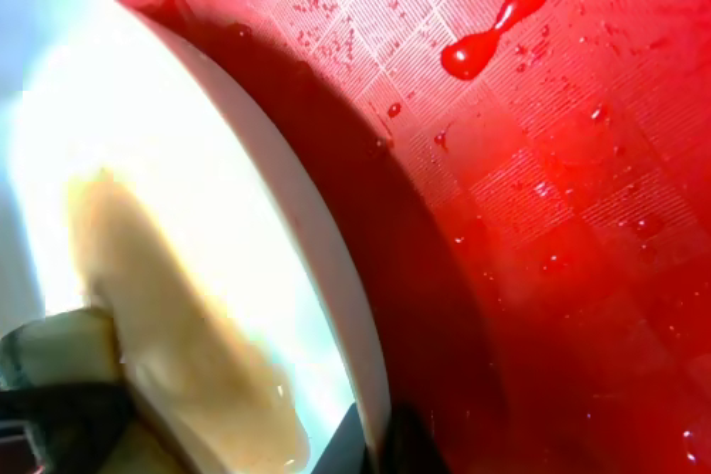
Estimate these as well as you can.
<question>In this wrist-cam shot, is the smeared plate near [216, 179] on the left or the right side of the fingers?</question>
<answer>That's left.</answer>
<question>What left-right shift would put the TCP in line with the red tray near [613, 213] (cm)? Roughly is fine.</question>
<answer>Best guess: 3 cm to the right.</answer>
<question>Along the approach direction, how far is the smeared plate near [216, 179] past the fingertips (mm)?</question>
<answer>The smeared plate near [216, 179] is 29 mm ahead.</answer>
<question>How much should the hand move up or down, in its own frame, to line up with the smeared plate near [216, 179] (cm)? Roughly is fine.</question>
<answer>Shift 4 cm up.</answer>
